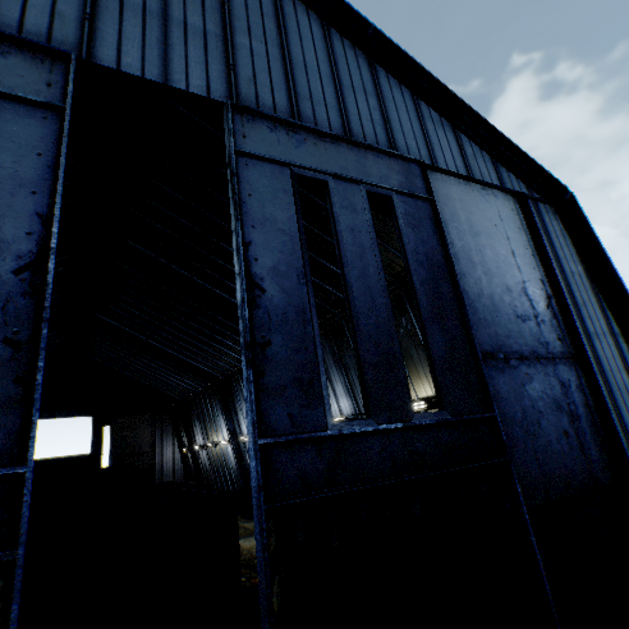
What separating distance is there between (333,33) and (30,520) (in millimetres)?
27166

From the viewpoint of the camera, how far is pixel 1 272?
419 cm

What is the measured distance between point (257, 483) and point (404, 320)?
14.1 metres

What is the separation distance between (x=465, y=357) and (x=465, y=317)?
810 millimetres

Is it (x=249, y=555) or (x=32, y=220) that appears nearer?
(x=32, y=220)

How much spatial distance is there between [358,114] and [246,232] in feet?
15.3

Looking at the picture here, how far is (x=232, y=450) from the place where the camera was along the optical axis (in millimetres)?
36544

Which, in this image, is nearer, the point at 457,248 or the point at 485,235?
the point at 457,248

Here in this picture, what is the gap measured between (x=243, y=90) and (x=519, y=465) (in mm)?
8389

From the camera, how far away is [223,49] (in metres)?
7.26

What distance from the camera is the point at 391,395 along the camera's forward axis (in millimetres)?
6489

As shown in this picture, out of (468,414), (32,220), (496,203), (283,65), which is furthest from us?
(496,203)

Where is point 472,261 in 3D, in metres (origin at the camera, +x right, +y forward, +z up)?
(3.43, 9.10, 1.19)

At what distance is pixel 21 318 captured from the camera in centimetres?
416

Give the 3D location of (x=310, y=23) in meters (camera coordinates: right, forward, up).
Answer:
(-0.10, 9.00, 6.76)

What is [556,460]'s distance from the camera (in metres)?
8.30

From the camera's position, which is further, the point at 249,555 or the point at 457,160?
the point at 249,555

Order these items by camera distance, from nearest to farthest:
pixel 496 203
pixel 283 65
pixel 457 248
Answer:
1. pixel 283 65
2. pixel 457 248
3. pixel 496 203

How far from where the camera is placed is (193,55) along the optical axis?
682 centimetres

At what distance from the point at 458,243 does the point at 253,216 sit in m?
4.98

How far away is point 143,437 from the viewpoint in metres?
46.6

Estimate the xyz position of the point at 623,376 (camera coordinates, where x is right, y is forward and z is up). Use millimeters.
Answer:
(7598, 10791, -1477)

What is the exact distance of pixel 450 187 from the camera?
9669mm
